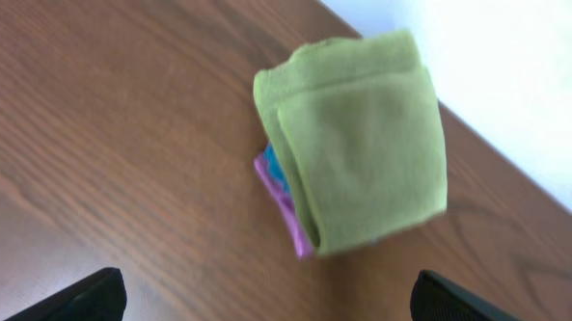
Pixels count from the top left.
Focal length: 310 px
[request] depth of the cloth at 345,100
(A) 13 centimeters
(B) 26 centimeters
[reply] (B)
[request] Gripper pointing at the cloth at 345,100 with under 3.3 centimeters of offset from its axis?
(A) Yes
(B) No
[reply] (B)
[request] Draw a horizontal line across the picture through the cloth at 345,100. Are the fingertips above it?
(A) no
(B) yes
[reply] (A)
